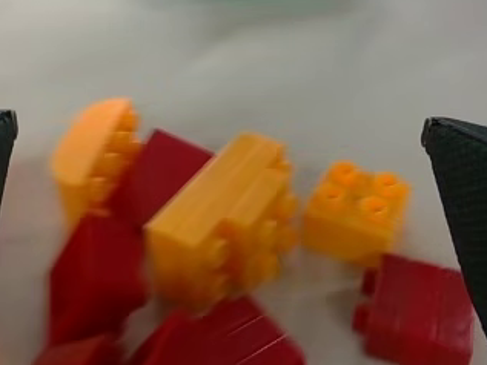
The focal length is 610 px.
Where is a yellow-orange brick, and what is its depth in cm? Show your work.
Position in the image: (354, 213)
Endpoints: (311, 200), (402, 227)
Size in the image = √((402 - 311)² + (227 - 200)²) = 95 px
Actual size ≈ 3.4 cm
Distance = focal length · actual size / size in the image = 610 · 3.4 / 95 = 21.8 cm
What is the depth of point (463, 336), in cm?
18.1
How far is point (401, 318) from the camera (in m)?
0.188
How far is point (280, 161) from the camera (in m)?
0.239
